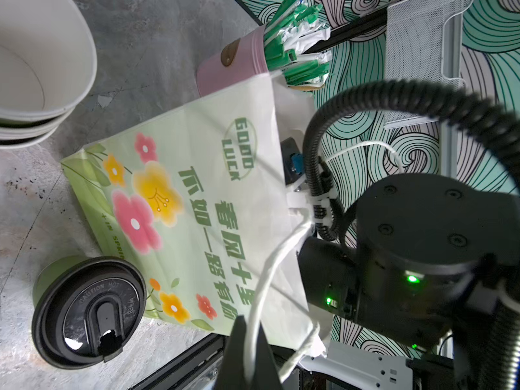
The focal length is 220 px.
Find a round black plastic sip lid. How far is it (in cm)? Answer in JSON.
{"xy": [89, 310], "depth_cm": 18.5}
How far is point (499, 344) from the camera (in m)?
0.108
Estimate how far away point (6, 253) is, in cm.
23.1
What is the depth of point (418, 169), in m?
0.593
